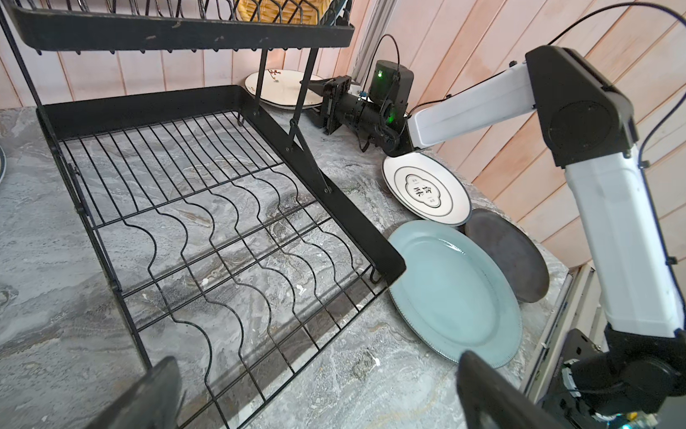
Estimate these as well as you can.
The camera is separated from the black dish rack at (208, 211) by 36.9 cm.
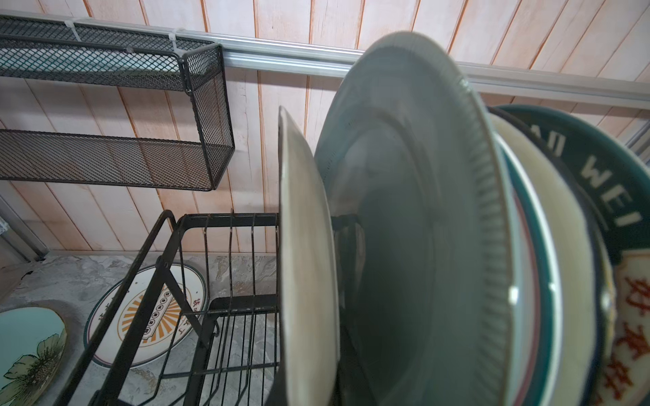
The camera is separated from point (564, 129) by 10.0 cm.
